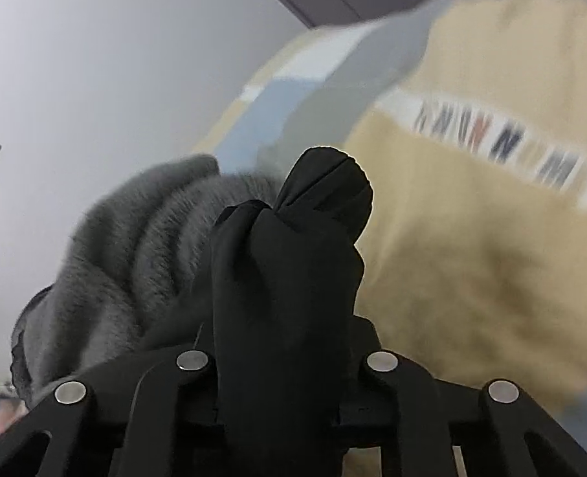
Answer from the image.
Question: What's the range from the camera to the spot at (135, 34) in cm? A rough figure will do.
Answer: 131

Question: Does the spot at (425, 304) or the spot at (525, 406) sit farther from the camera?
Answer: spot at (425, 304)

Question: Distance from camera to the patchwork bed cover seen at (510, 202): does it exceed 8 cm?
Answer: Yes.

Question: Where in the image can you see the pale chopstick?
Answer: Pale chopstick not visible.

